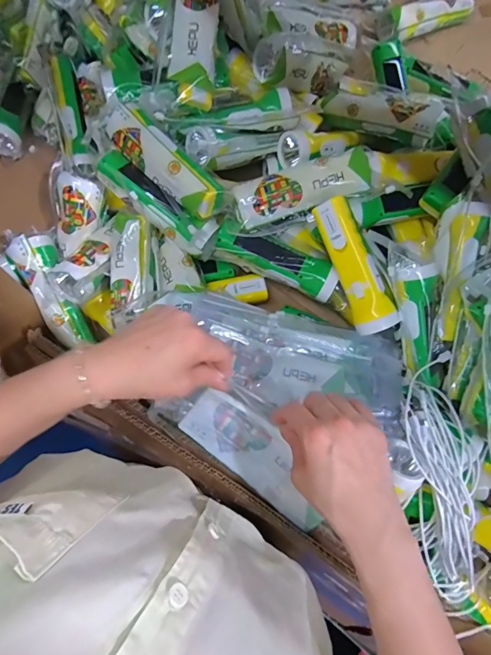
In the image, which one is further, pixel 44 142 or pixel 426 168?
pixel 44 142

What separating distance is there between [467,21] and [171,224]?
63.2 centimetres

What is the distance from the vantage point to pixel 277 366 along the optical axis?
0.455 metres

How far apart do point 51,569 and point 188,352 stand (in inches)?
6.19

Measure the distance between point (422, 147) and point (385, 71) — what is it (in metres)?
0.125

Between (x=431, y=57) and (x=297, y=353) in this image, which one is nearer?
(x=297, y=353)

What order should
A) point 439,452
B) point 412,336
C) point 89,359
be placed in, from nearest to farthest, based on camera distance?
point 89,359
point 439,452
point 412,336

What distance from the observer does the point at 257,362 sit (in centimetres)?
45.1

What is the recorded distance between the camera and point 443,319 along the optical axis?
45.6cm

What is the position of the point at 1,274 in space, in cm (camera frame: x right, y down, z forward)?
(-28.6, -6.2, 45.1)

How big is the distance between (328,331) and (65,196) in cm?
39.1

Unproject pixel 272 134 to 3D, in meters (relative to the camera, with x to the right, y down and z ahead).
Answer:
(0.037, -0.264, 0.525)

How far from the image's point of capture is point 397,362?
484 mm

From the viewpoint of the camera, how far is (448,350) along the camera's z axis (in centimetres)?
47.0

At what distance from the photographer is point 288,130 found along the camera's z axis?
20.78 inches

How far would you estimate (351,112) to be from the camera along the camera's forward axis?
1.788 feet

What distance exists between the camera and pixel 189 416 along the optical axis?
1.286ft

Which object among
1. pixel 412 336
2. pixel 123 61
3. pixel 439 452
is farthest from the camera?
pixel 123 61

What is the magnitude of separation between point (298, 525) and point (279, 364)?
0.560 ft

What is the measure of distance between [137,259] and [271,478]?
30.2 centimetres

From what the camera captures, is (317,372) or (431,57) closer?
(317,372)

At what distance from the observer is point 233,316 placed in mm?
457

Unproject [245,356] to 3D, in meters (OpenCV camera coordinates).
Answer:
(0.000, 0.034, 0.448)
